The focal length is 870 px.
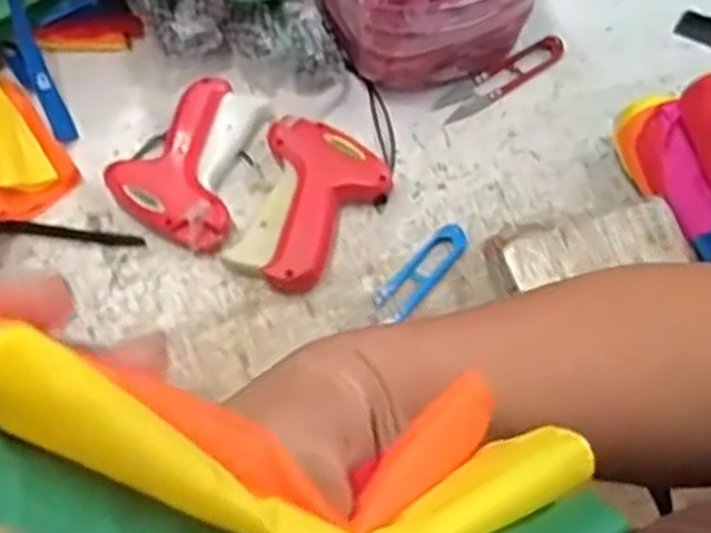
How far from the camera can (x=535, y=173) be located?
0.631 m

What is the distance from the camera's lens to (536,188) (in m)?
0.625

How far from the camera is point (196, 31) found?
0.660 meters

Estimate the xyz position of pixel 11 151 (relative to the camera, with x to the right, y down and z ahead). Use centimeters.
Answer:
(-24.0, -8.5, 63.3)

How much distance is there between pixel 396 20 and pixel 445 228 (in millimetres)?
154

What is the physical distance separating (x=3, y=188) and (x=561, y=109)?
410 mm

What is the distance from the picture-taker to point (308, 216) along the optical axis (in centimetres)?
60.4

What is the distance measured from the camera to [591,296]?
1.079 ft

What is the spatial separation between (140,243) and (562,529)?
0.480 meters

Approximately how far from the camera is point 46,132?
0.670 meters

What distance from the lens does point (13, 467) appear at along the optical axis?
0.535 ft

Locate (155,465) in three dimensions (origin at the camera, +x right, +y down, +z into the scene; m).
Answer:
(-0.036, 0.035, 0.170)

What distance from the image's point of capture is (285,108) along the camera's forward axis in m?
0.669

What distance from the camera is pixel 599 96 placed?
0.651 meters

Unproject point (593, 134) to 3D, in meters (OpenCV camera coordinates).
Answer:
(0.183, -0.102, 0.639)
